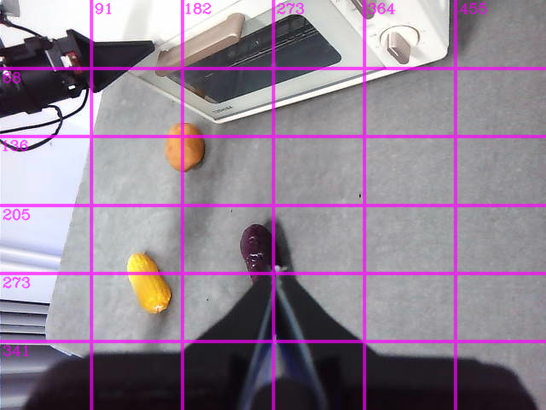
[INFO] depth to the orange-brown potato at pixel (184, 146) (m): 0.628
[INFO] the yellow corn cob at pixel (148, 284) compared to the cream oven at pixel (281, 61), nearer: cream oven
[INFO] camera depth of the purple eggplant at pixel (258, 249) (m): 0.486
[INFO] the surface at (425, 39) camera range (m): 0.379
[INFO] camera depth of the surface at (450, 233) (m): 0.381
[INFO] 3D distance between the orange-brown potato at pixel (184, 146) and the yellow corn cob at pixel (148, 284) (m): 0.227
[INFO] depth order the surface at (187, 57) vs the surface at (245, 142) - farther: surface at (245, 142)
